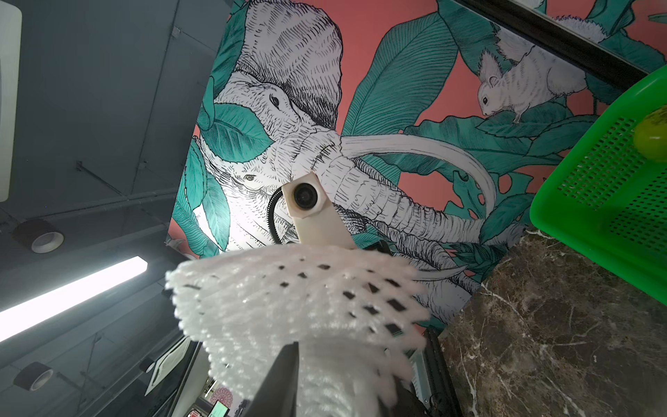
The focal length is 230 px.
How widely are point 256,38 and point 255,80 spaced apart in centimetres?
9.7

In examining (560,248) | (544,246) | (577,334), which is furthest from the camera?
(544,246)

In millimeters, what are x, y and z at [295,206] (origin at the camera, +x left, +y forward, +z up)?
(31, 204, 7)

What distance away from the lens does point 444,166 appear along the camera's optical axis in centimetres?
62.5

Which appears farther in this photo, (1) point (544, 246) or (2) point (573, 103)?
(2) point (573, 103)

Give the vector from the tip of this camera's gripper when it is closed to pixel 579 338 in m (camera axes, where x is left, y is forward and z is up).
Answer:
(-0.378, 0.258, -0.125)

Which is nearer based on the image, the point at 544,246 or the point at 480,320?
the point at 544,246

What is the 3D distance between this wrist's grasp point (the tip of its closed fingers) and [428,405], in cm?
65.0

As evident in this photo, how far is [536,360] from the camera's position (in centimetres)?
39.6

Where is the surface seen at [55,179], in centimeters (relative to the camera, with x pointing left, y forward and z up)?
(213.0, 180.9, 25.3)

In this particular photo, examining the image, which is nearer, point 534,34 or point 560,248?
point 560,248

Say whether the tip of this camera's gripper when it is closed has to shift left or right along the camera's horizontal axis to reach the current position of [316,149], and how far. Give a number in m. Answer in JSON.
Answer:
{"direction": "left", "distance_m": 0.040}

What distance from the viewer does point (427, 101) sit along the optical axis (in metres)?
0.598

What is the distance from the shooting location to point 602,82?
530 millimetres

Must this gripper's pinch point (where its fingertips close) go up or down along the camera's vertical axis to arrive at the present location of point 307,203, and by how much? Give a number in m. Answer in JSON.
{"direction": "up", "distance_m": 0.059}

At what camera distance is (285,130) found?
67.1cm

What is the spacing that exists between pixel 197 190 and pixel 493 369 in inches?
35.07

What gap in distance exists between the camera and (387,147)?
2.102 ft

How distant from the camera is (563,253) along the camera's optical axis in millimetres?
444

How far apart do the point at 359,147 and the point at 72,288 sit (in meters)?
0.806

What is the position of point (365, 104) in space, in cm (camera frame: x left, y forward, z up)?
(-9.4, 62.4, 27.4)

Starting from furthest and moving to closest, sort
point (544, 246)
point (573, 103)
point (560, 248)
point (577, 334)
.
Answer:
point (573, 103)
point (544, 246)
point (560, 248)
point (577, 334)

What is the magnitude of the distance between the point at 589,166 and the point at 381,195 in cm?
40.6

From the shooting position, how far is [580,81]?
536mm

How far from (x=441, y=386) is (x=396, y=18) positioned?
0.829 metres

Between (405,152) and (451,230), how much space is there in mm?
244

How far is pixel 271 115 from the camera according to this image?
667 mm
